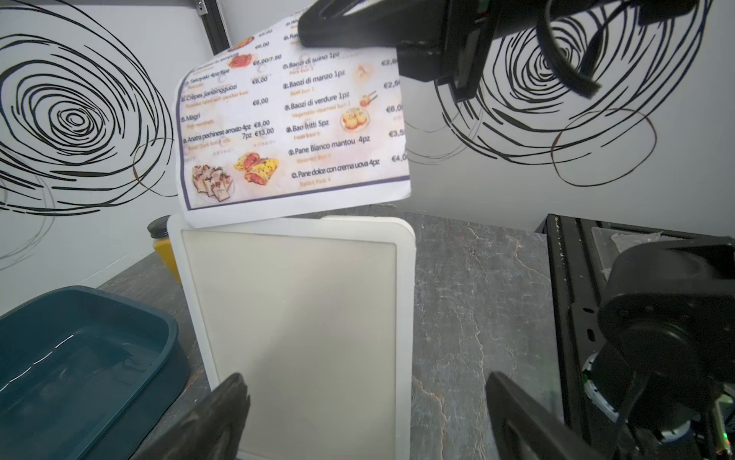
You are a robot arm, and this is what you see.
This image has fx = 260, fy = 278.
more remote of pixel (89, 445) and the menu holder seen at (294, 318):
Pixel (89, 445).
greater camera distance (the curled menu seen at (294, 119), pixel (657, 87)):
Pixel (657, 87).
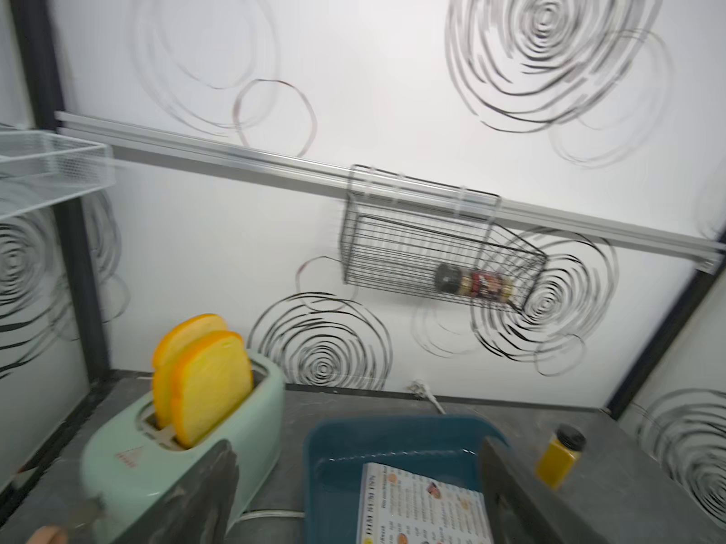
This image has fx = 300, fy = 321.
more remote of pixel (600, 449) and the mint-green plastic toaster seen at (125, 466):
Pixel (600, 449).
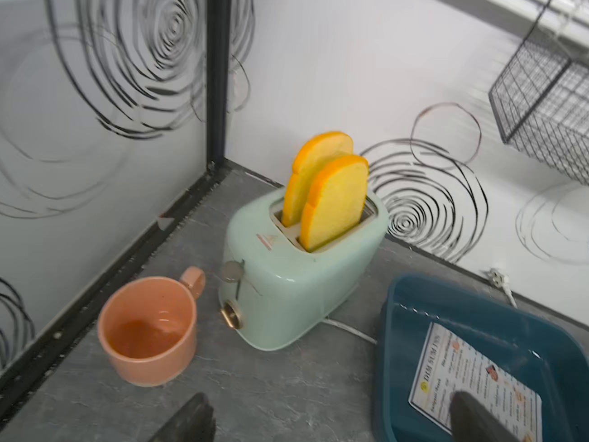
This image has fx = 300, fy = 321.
more remote of the orange ceramic mug seen at (149, 328) and pixel (481, 297):
Pixel (481, 297).
